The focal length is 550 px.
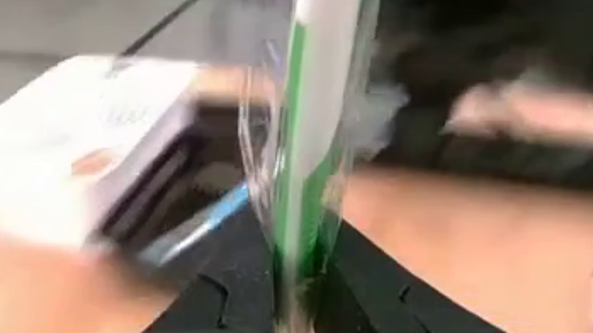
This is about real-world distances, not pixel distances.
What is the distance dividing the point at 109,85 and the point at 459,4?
445mm

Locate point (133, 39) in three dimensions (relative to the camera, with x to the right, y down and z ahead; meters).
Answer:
(-0.914, -0.709, 2.971)

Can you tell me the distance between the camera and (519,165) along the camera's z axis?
49.2 cm

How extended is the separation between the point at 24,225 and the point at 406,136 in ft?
1.111

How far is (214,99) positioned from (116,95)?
107 millimetres

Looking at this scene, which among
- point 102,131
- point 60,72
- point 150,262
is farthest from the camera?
point 102,131

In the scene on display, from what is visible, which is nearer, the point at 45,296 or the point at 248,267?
the point at 248,267

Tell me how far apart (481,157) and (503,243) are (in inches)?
3.62

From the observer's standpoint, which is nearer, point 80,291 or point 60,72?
point 80,291

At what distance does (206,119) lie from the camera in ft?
1.875

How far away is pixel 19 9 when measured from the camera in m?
3.456

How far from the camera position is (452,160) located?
1.669 ft

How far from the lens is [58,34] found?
306.3 cm

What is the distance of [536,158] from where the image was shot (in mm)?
495

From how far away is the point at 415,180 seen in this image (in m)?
0.506

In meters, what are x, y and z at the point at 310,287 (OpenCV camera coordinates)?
(0.002, 0.020, 0.092)

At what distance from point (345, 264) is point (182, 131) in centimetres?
41.8

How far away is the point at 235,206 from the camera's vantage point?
0.424 metres

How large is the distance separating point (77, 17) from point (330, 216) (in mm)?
3618

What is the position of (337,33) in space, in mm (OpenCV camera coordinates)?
(5, -18, 74)

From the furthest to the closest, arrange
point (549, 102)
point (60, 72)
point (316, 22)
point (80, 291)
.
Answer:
point (549, 102) > point (60, 72) > point (80, 291) > point (316, 22)

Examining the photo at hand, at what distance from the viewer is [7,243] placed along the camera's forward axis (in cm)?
43.9
